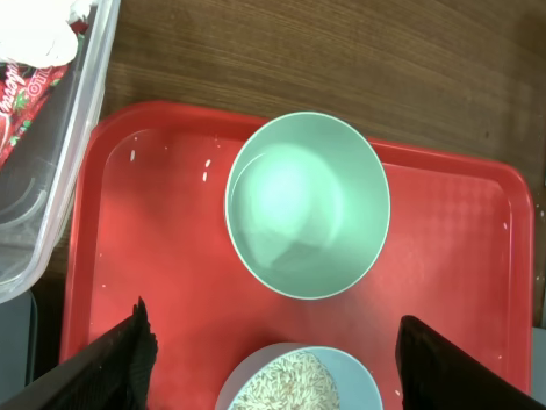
How much reach is still needed along the approach axis to get level with the green bowl seen at (x=307, y=187)? (in centimeters) Reply in plain English. Estimated 19.7 cm.
In 3D, how far are the fingertips from the red tray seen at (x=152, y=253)? (in centimeters) Reply in plain English. It's 17.1 cm.
By how much, and which way, is the green bowl seen at (x=307, y=187) off to the side of the gripper? (in centimeters) Reply in plain English. Around 2.5 cm to the right.
